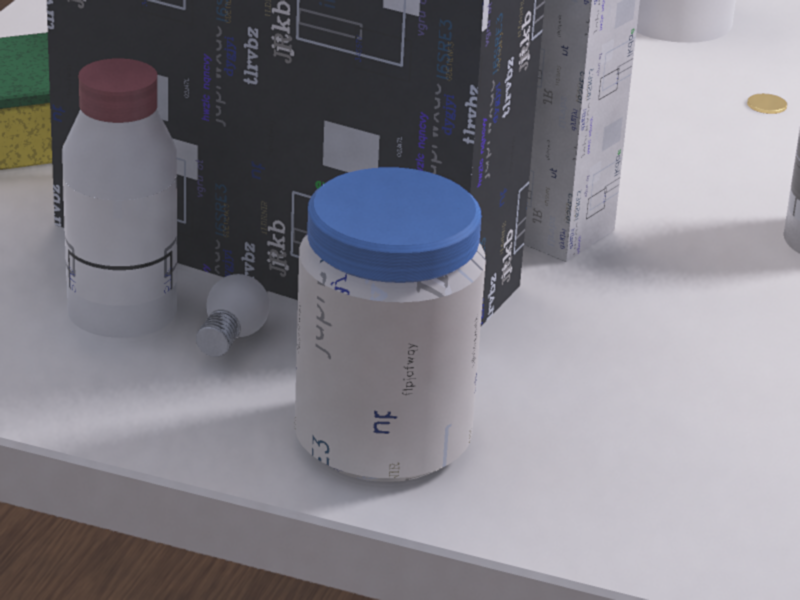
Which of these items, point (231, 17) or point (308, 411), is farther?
point (231, 17)

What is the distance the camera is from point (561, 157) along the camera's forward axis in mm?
948

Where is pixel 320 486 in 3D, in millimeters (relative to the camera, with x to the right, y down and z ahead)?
(-29, 68, 820)

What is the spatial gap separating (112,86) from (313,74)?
0.078m

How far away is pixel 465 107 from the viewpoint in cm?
85.0

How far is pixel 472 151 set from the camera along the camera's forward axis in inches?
33.76

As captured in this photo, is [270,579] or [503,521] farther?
[270,579]

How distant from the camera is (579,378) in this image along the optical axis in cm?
89.1

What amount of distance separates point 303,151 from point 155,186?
0.205 ft

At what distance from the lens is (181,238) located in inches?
37.20

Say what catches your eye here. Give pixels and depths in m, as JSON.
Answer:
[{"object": "coin", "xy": [767, 103], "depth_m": 1.110}, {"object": "bulb", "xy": [232, 313], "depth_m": 0.885}]

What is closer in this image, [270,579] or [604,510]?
[604,510]

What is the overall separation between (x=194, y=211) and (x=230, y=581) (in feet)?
3.815

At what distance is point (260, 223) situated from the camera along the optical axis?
3.023ft

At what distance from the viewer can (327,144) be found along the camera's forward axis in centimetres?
88.8

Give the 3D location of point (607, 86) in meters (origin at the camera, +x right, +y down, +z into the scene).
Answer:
(0.087, -0.089, 0.942)

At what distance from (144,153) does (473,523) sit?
0.636ft

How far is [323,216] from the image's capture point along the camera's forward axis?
786 millimetres
